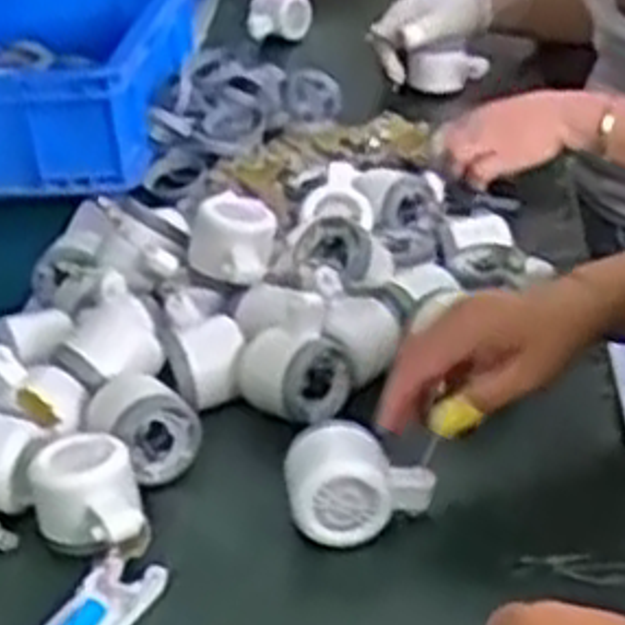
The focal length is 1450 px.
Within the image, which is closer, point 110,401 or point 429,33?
point 110,401

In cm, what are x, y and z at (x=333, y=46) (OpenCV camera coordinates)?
(3.3, -40.3, 223.9)

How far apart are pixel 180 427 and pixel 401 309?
0.182 meters

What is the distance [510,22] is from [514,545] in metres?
0.930

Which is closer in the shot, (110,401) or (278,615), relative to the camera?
(278,615)

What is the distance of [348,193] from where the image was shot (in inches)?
46.56

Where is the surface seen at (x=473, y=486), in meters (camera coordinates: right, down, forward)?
(0.100, 0.109, 0.901)

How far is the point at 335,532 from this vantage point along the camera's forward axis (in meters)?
0.838

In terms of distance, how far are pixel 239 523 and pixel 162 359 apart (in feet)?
0.519

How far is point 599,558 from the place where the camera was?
796 mm

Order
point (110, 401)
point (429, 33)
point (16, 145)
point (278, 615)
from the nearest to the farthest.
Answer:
1. point (278, 615)
2. point (110, 401)
3. point (16, 145)
4. point (429, 33)

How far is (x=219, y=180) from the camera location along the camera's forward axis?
1.445m

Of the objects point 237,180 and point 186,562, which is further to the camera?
point 237,180

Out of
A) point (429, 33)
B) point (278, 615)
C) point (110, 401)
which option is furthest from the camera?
point (429, 33)

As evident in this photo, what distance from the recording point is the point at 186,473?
936mm

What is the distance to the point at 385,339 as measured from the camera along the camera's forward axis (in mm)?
1008

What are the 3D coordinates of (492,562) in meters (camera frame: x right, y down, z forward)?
(0.103, 0.143, 0.820)

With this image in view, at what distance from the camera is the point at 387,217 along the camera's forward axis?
1214mm

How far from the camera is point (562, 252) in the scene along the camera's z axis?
1.197m

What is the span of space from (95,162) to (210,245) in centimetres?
38.2

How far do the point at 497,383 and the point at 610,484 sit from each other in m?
0.106

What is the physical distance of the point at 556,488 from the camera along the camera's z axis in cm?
88.7

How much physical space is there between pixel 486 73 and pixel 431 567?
88.4 cm
